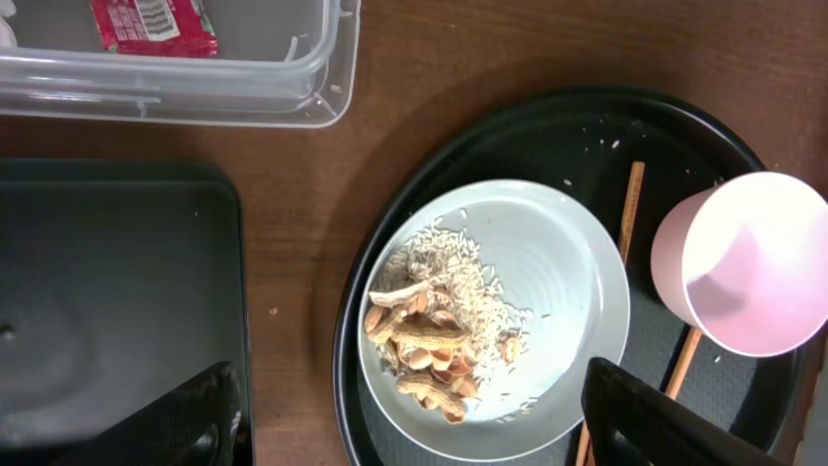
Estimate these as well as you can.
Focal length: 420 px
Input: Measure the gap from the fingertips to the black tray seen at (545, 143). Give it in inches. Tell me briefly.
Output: That's about 9.1 in.
